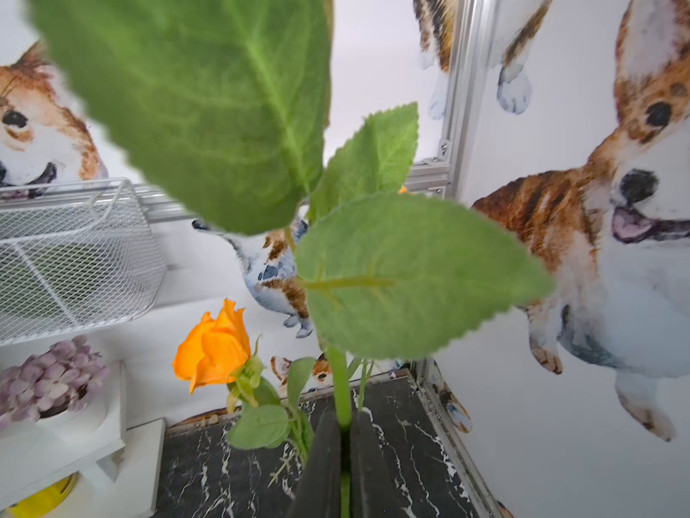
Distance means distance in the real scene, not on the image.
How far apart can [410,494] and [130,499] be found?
44.2 centimetres

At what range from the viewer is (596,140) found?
26.5 centimetres

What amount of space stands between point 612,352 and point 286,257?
41.5cm

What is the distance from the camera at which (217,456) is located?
51.1 cm

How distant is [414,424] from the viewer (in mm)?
548

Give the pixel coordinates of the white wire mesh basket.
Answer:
[46, 256]

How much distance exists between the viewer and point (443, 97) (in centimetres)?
41.1

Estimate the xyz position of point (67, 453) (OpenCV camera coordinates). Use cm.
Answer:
(-35.5, 23.1, 36.6)

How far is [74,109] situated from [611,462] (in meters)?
0.676

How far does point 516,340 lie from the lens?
1.290ft

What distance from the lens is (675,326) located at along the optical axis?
22.8cm

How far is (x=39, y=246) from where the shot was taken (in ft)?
0.861

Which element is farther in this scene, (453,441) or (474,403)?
(453,441)

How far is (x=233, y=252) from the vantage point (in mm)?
450

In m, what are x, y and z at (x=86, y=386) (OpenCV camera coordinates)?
(-0.321, 0.148, 0.358)

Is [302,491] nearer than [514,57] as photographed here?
Yes

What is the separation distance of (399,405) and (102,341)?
53.5 centimetres

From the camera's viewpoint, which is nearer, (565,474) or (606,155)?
(606,155)
